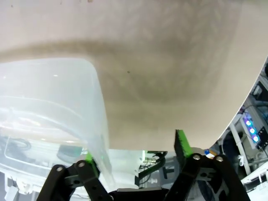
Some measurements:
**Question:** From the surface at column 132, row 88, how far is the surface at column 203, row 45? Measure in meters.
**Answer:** 0.096 meters

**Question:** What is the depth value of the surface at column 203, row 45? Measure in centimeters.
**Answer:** 13.9 centimeters

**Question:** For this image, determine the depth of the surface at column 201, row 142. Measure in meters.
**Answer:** 0.272 meters

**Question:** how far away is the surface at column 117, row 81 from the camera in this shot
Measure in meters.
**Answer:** 0.175 meters

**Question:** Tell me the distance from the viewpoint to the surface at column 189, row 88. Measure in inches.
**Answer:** 7.1 inches

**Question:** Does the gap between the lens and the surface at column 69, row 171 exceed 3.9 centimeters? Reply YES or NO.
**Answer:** YES

